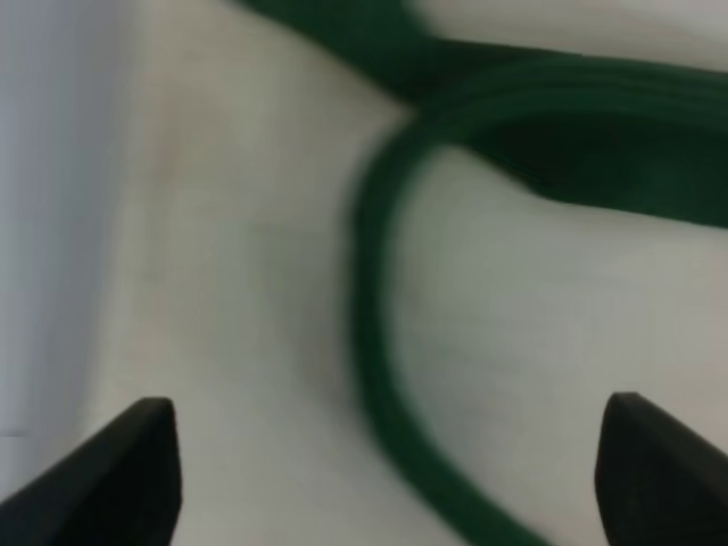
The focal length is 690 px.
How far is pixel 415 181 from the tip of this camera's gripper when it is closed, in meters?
0.130

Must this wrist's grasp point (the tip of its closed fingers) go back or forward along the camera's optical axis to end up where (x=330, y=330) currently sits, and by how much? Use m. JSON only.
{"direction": "forward", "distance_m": 0.123}

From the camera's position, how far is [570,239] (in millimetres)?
241

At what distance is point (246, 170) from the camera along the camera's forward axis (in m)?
0.237

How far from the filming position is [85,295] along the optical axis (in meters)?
0.242

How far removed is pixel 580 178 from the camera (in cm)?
23.2

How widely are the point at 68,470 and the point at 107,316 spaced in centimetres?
15.8

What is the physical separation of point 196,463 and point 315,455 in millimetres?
44

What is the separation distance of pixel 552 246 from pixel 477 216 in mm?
28

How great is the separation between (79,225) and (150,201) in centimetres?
2.5

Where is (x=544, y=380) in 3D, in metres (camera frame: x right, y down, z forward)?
(0.063, 0.037, 0.251)

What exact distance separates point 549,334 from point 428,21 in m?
0.116

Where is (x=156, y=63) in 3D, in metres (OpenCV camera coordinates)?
(-0.070, -0.070, 0.227)

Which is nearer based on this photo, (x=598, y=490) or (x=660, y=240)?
(x=598, y=490)

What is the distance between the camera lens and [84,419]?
0.254 m

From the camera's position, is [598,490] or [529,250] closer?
[598,490]

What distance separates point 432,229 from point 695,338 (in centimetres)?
10.4

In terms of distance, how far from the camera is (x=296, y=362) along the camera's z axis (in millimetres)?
249

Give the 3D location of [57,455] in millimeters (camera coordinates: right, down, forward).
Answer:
(-115, 65, 256)

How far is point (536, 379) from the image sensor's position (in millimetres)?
250

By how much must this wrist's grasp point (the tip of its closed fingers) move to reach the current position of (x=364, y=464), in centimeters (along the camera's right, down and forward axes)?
(-0.6, 3.9, 13.1)

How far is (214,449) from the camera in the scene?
0.255 m

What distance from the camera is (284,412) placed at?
25.2 cm

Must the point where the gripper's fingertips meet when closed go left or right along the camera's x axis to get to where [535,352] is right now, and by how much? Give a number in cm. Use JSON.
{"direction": "right", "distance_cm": 5.6}
